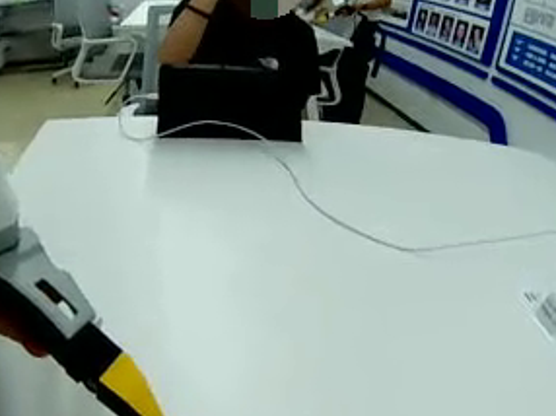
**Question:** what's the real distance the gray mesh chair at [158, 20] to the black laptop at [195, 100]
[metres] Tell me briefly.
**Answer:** It's about 0.821 meters.

